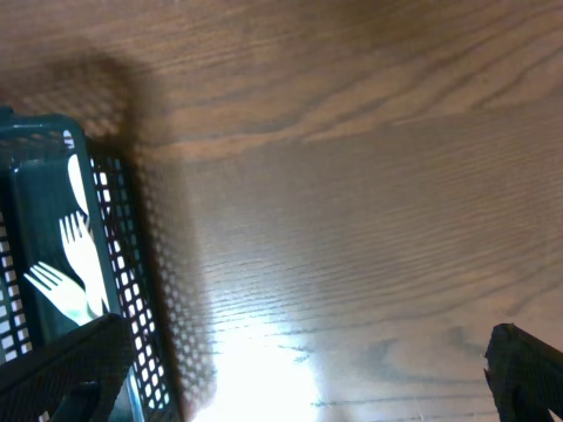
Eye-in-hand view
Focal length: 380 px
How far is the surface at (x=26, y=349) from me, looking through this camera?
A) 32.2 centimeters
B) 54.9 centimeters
A

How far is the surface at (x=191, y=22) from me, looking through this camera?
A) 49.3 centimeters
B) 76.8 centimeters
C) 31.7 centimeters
C

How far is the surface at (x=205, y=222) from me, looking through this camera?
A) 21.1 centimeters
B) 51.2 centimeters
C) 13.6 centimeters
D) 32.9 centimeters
D

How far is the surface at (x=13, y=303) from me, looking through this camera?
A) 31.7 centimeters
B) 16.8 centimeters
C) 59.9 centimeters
A

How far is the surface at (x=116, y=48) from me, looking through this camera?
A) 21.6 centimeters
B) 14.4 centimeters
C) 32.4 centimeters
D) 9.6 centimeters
C

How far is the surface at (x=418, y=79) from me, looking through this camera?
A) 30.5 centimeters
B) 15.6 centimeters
A

